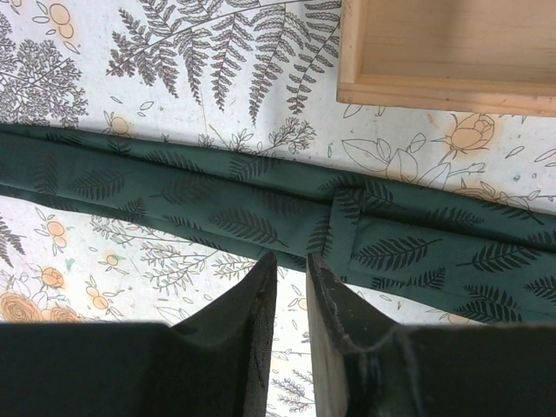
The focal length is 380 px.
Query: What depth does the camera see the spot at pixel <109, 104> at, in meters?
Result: About 0.209 m
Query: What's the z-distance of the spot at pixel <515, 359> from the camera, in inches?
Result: About 1.2 in
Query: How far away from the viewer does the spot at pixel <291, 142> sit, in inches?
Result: About 7.6 in
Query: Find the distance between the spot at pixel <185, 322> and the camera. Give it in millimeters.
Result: About 79 mm
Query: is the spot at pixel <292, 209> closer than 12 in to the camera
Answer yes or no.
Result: Yes
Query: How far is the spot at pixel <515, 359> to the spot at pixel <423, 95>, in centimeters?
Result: About 11.0 cm
